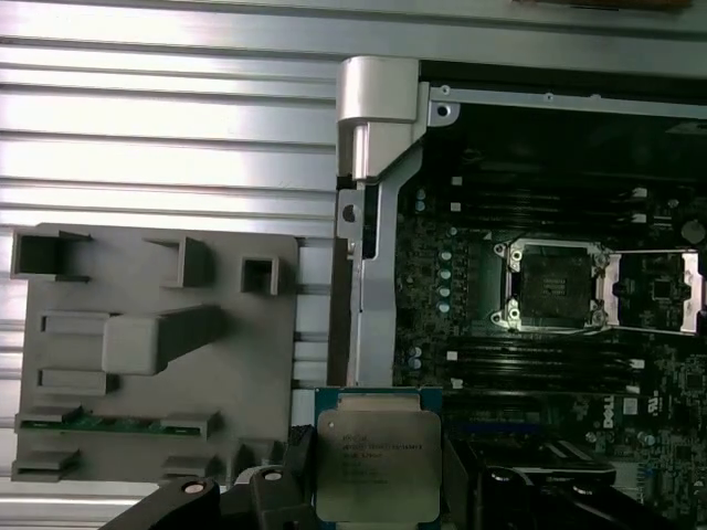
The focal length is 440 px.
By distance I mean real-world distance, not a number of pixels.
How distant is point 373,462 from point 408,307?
208mm

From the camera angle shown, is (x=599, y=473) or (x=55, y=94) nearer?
(x=599, y=473)

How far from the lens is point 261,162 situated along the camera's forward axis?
369mm

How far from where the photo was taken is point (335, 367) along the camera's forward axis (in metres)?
0.35

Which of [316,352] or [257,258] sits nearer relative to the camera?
[257,258]

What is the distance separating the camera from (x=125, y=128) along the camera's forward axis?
0.37 m

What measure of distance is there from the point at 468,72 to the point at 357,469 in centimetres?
17.8

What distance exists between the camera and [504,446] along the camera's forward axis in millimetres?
311

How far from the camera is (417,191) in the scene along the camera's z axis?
348 mm

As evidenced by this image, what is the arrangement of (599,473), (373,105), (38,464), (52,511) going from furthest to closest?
(52,511) > (38,464) > (599,473) > (373,105)

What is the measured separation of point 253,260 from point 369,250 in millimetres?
135

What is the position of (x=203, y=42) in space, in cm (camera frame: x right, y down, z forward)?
(-12.6, -19.5, 37.0)

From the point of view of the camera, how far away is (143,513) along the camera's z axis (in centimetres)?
9.1

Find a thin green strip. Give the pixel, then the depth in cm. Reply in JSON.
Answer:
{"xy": [111, 421], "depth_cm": 34.5}

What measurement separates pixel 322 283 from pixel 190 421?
150 millimetres

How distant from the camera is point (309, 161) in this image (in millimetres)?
370

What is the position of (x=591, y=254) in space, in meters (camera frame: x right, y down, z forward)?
(0.195, -0.013, 0.355)

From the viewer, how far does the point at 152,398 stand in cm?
35.5
